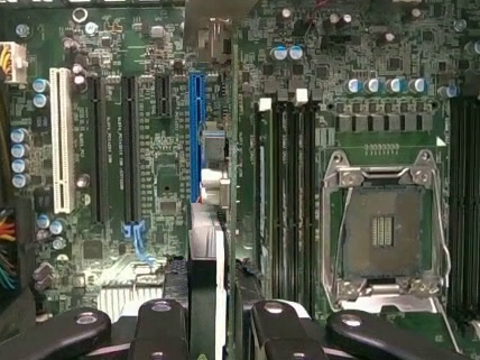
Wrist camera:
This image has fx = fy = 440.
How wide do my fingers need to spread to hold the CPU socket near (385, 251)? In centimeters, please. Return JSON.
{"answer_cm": 7.9}
